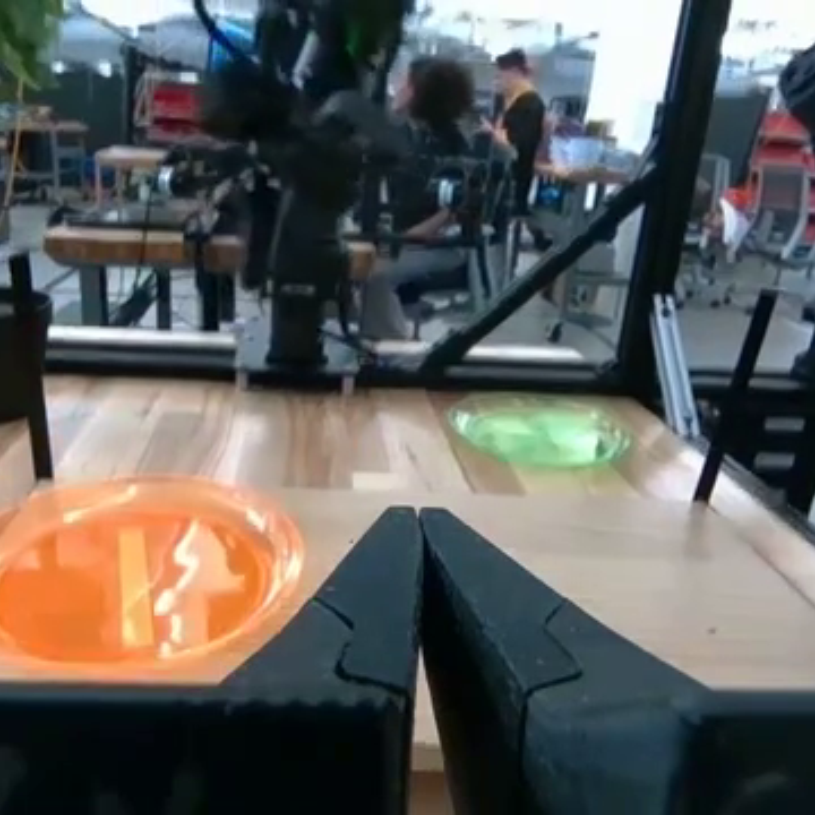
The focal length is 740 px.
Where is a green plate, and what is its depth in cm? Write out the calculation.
Pixel: (530, 431)
Edges: (450, 424), (628, 439)
Size in pixels = √((628 - 450)² + (439 - 424)²) = 179 px
True size ≈ 16.8 cm
Distance from the camera = focal length · true size / size in pixels = 740 · 16.8 / 179 = 69.5 cm
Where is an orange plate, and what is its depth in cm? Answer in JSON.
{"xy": [118, 576], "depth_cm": 34.4}
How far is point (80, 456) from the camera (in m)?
0.574
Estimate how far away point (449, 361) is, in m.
0.784
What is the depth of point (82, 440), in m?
0.603
